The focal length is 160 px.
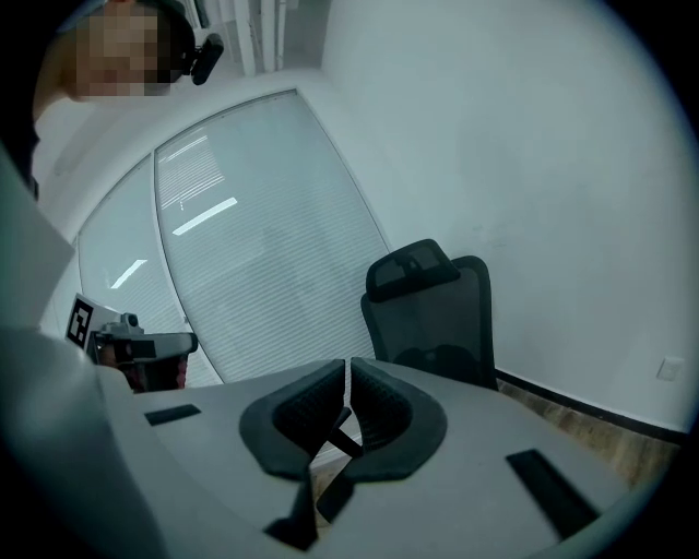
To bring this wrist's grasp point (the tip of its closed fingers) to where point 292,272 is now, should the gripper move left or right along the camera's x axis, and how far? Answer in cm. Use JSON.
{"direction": "left", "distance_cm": 25.7}

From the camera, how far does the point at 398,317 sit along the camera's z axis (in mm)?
650

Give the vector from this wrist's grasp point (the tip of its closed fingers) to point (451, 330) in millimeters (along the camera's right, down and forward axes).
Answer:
(366, 131, 397)

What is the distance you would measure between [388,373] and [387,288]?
0.596 meters

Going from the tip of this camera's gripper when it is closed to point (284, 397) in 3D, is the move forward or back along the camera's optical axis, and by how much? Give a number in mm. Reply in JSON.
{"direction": "back", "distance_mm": 47}

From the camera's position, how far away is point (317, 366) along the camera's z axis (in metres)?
0.097

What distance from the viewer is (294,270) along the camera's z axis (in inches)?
29.78

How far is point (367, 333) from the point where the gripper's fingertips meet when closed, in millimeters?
770

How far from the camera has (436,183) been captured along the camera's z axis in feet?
1.879

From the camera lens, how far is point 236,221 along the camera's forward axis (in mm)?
691

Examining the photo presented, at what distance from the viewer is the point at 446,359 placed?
0.493 m

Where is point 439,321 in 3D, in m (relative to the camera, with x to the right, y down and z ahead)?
(0.328, 0.158, 0.538)

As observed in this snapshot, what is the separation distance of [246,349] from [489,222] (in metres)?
1.177

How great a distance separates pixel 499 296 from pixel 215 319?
126.6 centimetres

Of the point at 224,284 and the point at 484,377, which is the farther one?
the point at 224,284

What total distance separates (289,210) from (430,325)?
31.77 inches

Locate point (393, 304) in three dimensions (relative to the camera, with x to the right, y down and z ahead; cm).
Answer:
(19.1, 11.1, 67.1)

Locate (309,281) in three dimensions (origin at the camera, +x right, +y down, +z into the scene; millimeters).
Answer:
(-183, 17, 772)

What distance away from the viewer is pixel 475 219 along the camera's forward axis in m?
0.520

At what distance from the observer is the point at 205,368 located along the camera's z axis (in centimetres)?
61.6

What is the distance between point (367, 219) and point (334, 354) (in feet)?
2.362

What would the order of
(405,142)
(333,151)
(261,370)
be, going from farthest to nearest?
(333,151), (261,370), (405,142)

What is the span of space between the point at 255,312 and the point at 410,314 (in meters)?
0.686

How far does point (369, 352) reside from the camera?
82.9 centimetres

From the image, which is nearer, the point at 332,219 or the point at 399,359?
the point at 399,359

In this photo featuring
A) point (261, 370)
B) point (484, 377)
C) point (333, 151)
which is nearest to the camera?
point (484, 377)

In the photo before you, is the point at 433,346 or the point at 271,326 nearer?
the point at 433,346
